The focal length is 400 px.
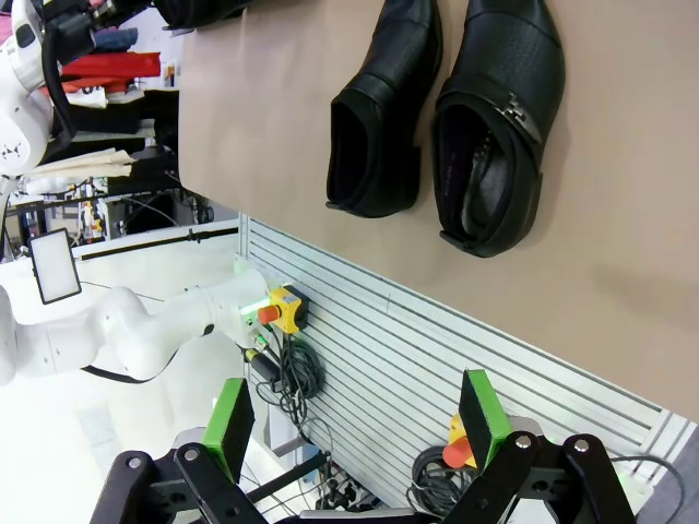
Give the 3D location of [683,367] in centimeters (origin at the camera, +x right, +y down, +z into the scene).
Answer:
(29.3, 8.6, 25.1)

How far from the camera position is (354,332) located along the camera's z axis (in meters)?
0.77

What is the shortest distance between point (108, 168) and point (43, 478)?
141.0cm

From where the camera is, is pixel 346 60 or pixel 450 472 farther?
pixel 450 472

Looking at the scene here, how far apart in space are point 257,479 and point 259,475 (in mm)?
23

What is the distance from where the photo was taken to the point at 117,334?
0.70m

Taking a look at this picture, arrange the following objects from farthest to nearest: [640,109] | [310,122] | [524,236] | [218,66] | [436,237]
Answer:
[218,66]
[310,122]
[436,237]
[524,236]
[640,109]

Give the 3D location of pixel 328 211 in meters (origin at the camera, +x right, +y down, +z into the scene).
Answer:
(-0.030, -0.081, 0.546)

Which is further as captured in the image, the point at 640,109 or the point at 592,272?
the point at 592,272

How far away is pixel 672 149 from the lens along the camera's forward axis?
0.23 meters

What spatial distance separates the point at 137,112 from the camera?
1650 mm

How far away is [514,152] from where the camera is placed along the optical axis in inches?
10.48

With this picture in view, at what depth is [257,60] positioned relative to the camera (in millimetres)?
594

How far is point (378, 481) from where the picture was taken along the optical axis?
2.732 feet

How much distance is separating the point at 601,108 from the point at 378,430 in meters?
0.72

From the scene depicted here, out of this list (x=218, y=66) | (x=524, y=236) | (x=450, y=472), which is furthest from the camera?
(x=218, y=66)

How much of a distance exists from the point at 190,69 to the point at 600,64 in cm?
83.7

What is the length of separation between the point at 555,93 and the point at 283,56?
0.42 metres

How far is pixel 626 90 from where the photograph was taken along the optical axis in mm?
246

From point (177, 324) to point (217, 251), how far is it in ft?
1.63

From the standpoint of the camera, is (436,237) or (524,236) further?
(436,237)

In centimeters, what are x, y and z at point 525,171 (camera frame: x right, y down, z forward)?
(13.4, -7.4, 27.6)

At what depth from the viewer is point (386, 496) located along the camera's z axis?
817 mm
